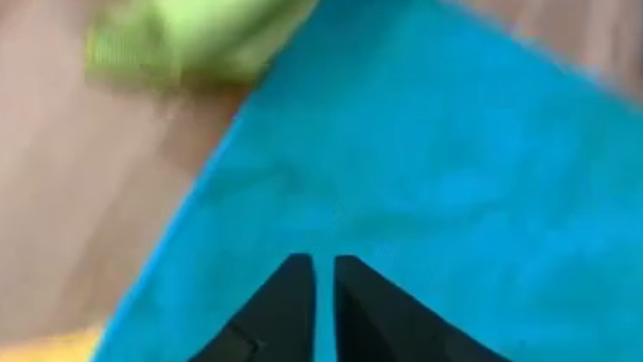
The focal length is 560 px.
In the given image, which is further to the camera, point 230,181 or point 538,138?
point 538,138

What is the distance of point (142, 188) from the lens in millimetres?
253

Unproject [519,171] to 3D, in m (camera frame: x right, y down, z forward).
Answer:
(0.108, -0.005, 0.314)

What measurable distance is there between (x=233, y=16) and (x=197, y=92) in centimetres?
4.2

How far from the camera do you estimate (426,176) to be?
29.6 centimetres

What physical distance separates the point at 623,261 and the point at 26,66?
1.058 feet

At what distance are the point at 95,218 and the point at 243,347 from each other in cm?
19.6

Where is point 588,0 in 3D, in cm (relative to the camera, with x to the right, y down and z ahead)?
(18.0, -12.2, 39.0)

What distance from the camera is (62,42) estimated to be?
27.1 cm

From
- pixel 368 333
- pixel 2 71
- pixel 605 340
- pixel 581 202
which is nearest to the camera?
pixel 368 333

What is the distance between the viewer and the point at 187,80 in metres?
0.28

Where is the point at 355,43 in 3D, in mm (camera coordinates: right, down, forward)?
(19, -78, 321)

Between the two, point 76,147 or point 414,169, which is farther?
point 414,169

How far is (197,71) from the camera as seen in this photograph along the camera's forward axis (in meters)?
0.27

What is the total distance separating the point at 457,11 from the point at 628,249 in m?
0.17

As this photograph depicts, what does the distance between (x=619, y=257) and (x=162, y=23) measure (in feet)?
0.87

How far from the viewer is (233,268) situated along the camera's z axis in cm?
25.0

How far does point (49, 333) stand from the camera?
218 mm

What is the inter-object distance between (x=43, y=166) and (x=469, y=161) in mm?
215

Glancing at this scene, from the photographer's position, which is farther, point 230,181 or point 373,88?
point 373,88

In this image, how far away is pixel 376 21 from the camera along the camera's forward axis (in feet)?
1.09

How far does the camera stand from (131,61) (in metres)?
0.27

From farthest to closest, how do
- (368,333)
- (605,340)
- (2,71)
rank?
1. (605,340)
2. (2,71)
3. (368,333)
